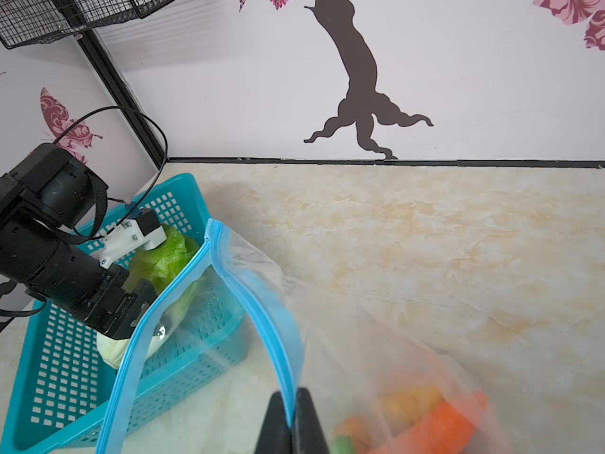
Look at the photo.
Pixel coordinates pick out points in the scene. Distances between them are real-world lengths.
What is the direct line distance between the spot at pixel 211,204 and the spot at pixel 265,426? No need to be exact.
Answer: The distance of the spot at pixel 211,204 from the spot at pixel 265,426 is about 62 cm.
How far is the spot at pixel 211,204 from where the picture was taken? No need to be exact.
Answer: The range from the camera to the spot at pixel 211,204 is 66 cm.
Between the spot at pixel 224,53 and the spot at pixel 410,318, what's the distance? No need to be exact.
Answer: The distance separating the spot at pixel 224,53 and the spot at pixel 410,318 is roughly 56 cm.
what is distance of the spot at pixel 410,318 to the camera
No need to be exact.
Answer: In this image, the depth of the spot at pixel 410,318 is roughly 39 cm.
